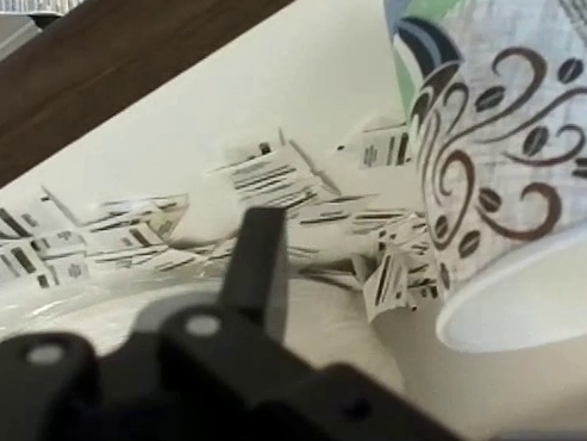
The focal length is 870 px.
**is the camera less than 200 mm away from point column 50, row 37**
Nope

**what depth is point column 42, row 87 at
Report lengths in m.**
I'd say 0.334 m.

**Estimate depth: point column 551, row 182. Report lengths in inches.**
Somewhere near 7.7 in.

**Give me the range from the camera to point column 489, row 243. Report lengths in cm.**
20.1 cm, roughly.

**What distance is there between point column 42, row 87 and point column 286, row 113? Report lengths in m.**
Roughly 0.093 m.

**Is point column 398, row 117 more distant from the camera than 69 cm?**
Nope

